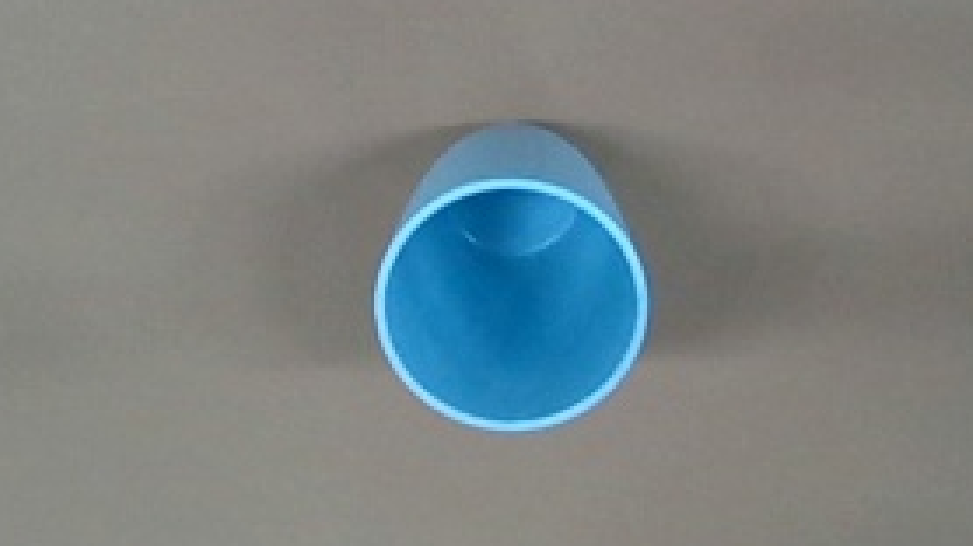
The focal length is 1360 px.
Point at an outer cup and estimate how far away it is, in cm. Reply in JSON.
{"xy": [512, 288], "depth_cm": 47.3}
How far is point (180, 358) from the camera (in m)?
0.506
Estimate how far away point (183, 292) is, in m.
0.498
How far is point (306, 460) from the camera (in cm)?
51.8
